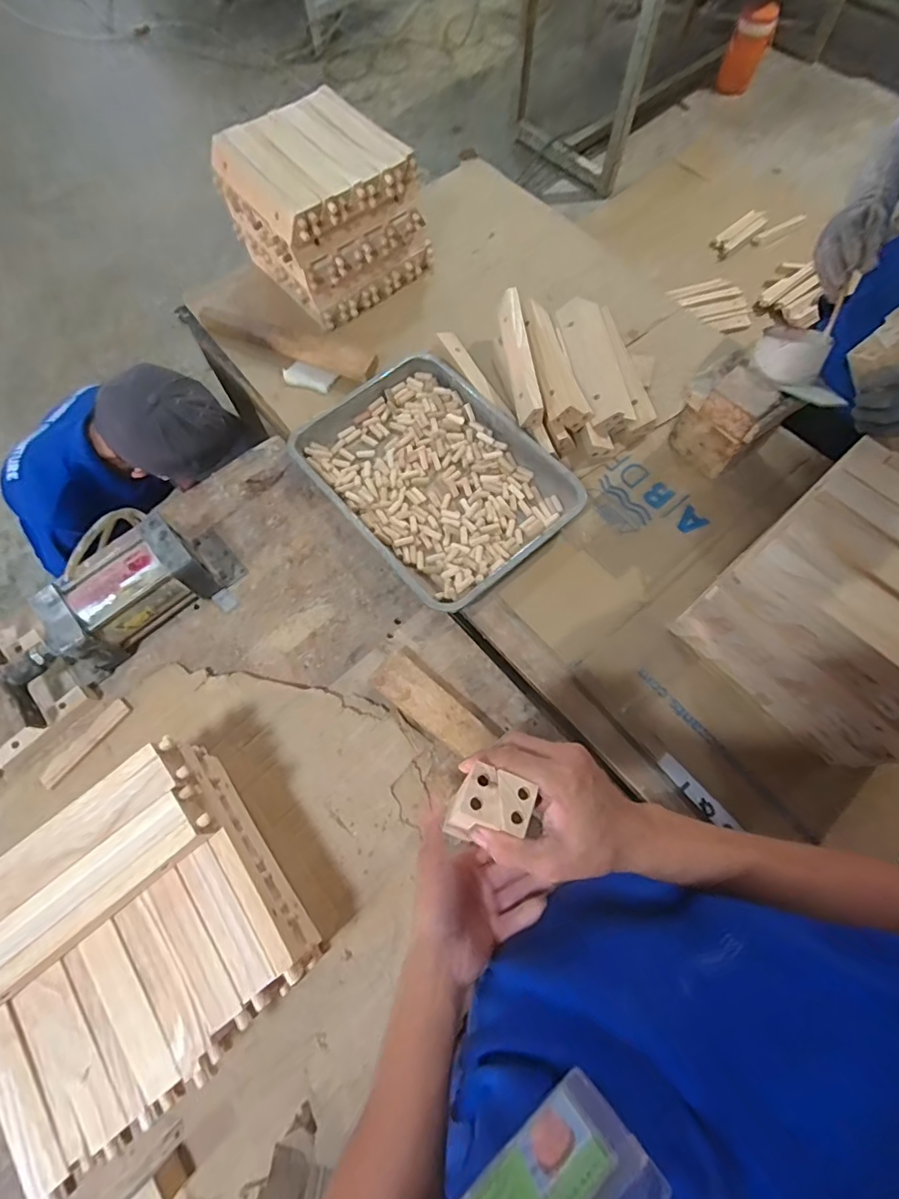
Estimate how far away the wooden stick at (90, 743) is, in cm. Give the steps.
Edges: (42, 785), (127, 702)
Actual span ~ 15.3 cm
Span in the image = sqrt((127 - 42)**2 + (785 - 702)**2) = 119 px
Focal length ~ 520 px
Depth = focal length * actual span / span in the image = 520 * 15.3 / 119 = 66.9 cm
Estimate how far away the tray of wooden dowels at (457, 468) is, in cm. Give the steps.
Edges: (361, 387), (521, 564)
Actual span ~ 36.6 cm
Span in the image = sqrt((521 - 361)**2 + (564 - 387)**2) = 239 px
Depth = focal length * actual span / span in the image = 520 * 36.6 / 239 = 79.6 cm
